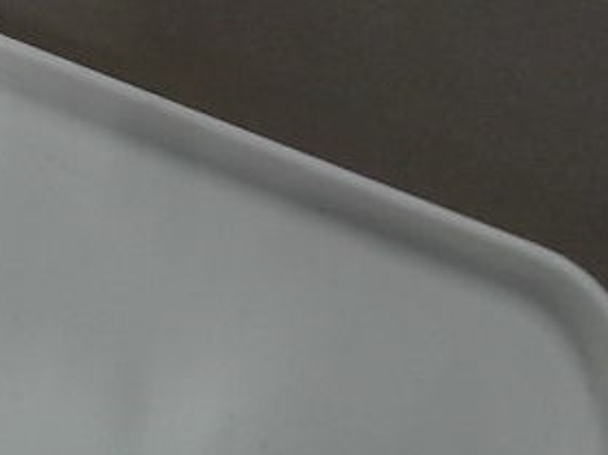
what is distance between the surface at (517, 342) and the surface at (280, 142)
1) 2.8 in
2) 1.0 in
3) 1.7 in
1
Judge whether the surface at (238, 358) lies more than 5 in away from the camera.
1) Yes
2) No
1
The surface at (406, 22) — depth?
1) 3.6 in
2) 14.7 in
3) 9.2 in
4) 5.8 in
3
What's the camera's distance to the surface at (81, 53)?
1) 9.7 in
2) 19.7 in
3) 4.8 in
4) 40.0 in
1
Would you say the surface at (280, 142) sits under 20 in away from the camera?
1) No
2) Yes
2
